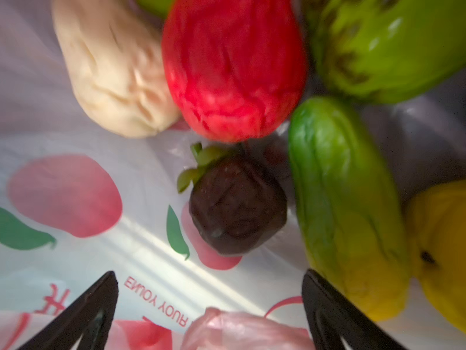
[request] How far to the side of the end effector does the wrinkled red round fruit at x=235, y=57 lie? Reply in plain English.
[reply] Looks like 0.5 in right.
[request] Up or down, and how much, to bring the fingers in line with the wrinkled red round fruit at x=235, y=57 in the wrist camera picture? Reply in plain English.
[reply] That's 3.5 in up, gripper frame.
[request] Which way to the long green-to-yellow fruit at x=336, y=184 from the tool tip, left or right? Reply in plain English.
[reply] Should be right.
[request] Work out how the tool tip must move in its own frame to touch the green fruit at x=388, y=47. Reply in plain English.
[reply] You'd move 2.6 in right, 3.6 in up and 0.8 in forward.
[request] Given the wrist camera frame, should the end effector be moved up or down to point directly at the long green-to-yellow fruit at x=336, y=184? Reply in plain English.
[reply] In the picture, up.
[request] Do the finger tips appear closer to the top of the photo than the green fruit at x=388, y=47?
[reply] No.
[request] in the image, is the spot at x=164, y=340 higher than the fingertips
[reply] No.
